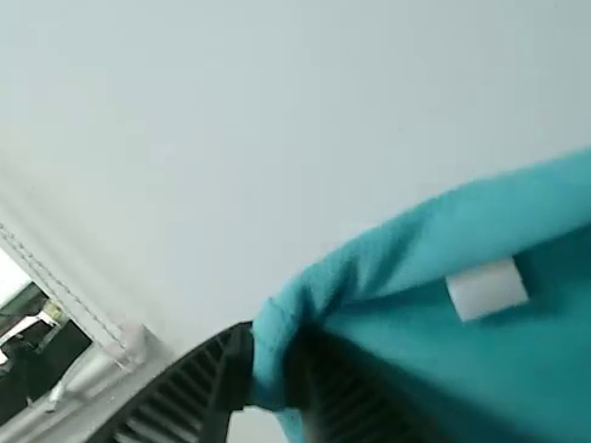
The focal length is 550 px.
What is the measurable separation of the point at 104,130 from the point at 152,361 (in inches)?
10.54

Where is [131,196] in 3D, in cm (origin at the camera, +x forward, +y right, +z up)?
(56.2, -16.7, 2.6)

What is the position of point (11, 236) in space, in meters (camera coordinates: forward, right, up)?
(0.588, -0.302, -0.016)

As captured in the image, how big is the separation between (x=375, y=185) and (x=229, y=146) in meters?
0.144

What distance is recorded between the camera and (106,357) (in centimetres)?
62.0

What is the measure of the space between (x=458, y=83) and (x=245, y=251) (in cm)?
26.0

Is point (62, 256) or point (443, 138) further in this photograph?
point (62, 256)

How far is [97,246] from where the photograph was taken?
1.926 feet

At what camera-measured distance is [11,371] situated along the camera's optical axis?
2.118 feet

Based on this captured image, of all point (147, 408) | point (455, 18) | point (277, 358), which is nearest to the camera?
point (147, 408)

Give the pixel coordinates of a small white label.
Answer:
[486, 291]

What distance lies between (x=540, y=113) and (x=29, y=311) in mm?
663

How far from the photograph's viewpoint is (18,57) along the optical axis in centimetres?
53.0

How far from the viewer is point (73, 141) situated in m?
0.550

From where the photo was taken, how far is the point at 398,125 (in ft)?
1.633

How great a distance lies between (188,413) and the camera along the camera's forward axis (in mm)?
98

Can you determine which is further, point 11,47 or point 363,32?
point 11,47

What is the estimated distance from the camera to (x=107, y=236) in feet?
1.907
